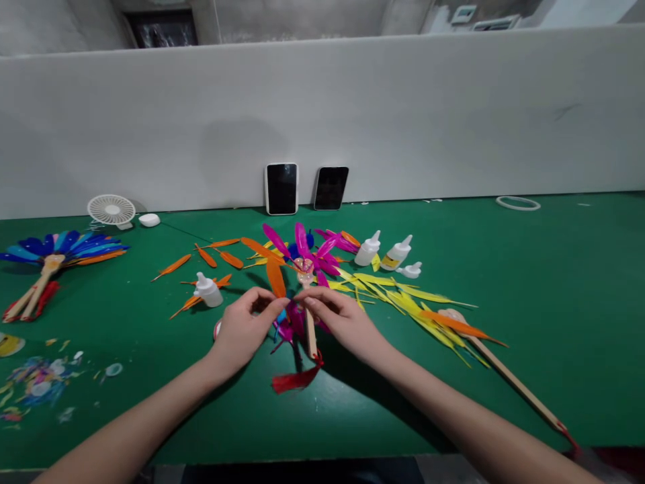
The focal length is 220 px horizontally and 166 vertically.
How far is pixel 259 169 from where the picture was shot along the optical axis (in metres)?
0.504

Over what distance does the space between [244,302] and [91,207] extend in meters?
0.482

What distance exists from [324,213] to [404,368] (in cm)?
46.6

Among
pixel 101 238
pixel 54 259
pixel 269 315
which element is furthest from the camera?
pixel 101 238

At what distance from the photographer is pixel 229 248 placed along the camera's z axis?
1.447ft

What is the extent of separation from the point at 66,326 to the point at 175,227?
0.329 meters

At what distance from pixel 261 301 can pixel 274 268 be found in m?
0.064

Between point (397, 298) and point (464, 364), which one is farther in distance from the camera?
point (397, 298)

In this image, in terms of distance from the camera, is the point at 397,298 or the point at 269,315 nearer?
the point at 269,315

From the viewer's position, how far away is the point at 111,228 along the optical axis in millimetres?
449

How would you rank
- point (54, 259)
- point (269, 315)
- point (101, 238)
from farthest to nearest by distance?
1. point (101, 238)
2. point (54, 259)
3. point (269, 315)

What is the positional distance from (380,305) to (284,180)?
1.348 feet

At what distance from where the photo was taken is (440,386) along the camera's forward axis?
0.240 meters

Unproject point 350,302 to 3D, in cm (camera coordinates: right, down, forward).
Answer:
(3.0, 9.2, 26.5)

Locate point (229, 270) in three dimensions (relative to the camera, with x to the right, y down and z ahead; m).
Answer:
(-0.175, 0.073, 0.384)

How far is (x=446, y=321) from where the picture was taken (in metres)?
0.363

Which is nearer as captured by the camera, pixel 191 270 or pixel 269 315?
pixel 269 315

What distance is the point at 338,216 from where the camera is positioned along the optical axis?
0.604 meters

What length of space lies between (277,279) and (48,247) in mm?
512

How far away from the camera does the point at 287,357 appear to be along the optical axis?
276 mm

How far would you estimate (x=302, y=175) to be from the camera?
0.556 metres

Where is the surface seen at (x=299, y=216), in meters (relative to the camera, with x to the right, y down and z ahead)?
(-0.062, -0.088, 0.583)

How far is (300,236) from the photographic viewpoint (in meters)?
0.336
